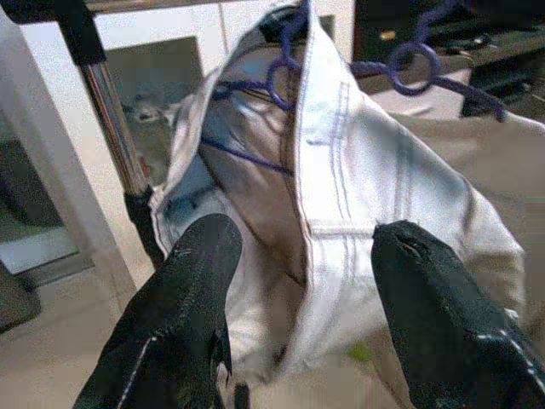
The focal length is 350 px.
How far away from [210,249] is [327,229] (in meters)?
0.154

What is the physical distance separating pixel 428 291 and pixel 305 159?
17.4cm

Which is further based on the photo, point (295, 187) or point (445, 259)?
point (295, 187)

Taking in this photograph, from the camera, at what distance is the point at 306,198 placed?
0.231 m

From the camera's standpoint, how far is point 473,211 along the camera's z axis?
0.230 meters

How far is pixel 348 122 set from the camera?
24.2 cm

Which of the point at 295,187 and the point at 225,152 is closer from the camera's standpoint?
the point at 295,187

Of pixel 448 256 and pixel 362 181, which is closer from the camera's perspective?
pixel 448 256

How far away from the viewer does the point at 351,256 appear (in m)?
0.229

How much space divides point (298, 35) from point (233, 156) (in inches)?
6.39

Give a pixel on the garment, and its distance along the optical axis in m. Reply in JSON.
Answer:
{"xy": [358, 179], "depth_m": 0.241}

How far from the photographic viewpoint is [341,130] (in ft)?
0.794

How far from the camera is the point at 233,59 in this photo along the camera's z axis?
0.952 feet

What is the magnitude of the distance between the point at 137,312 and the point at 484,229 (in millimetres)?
236

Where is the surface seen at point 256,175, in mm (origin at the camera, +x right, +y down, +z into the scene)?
(-20, -33, 380)

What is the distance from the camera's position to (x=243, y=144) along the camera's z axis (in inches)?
14.35

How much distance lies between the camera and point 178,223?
373mm

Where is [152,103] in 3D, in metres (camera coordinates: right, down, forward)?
(-0.316, -0.264, 0.891)
